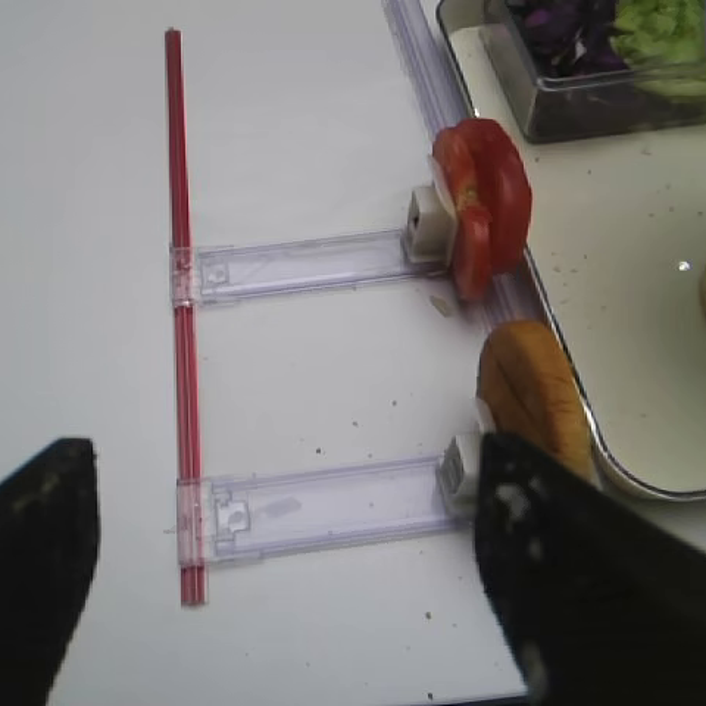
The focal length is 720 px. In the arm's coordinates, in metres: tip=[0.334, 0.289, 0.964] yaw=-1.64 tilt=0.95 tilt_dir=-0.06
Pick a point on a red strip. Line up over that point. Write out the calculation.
Red strip: pixel (184, 316)
Going straight down, the gripper lands at: (291, 664)
Error right in the image ≈ -0.054 m
Error up in the image ≈ 0.166 m
Image right, in the arm's axes = (cos(yaw), sin(yaw)) = (cos(-1.64), sin(-1.64)) = (-0.069, -0.998)
Image up, in the arm's axes = (-sin(yaw), cos(yaw)) = (0.998, -0.069)
Move = error right × image right + error up × image up = -0.054 × (-0.069, -0.998) + 0.166 × (0.998, -0.069) = (0.169, 0.042) m
New position = tip + move = (0.334, 0.289) + (0.169, 0.042) = (0.503, 0.331) m
Length of the move = √(0.169² + 0.042²) = 0.174 m
Lined up before moving (within 0.02 m)? 0.174 ≥ 0.02, so no
